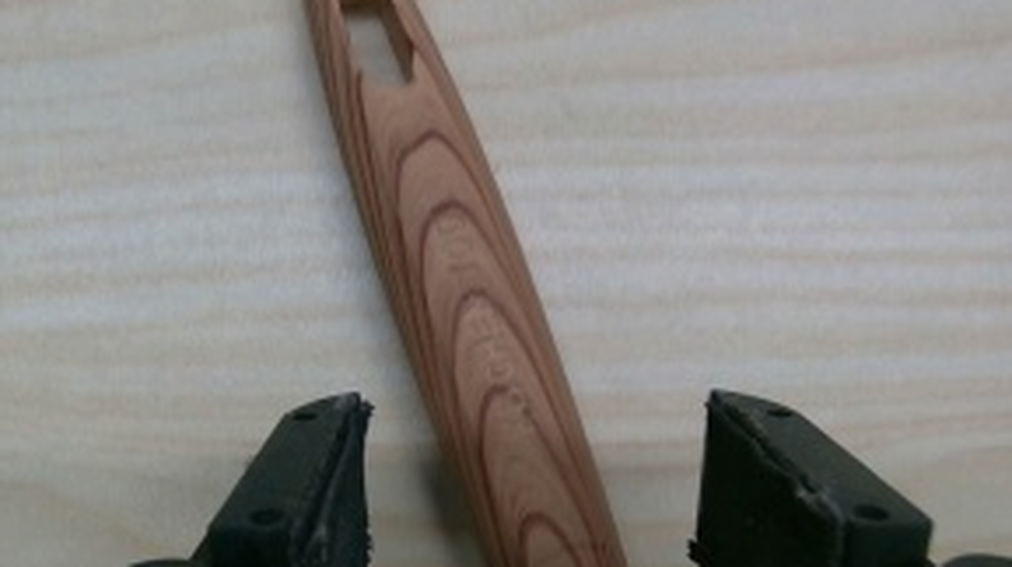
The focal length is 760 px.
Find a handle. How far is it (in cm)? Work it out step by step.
Position in the image: (446, 253)
Edge pixels: (404, 333), (533, 287)
Size in pixels = √((533 - 404)² + (333 - 287)²) = 137 px
Physical size ≈ 2.4 cm
Distance = focal length × physical size / size in pixels = 760 × 2.4 / 137 = 13.3 cm
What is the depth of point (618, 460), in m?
0.149
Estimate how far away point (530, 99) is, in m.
0.150
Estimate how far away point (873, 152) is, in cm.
15.7
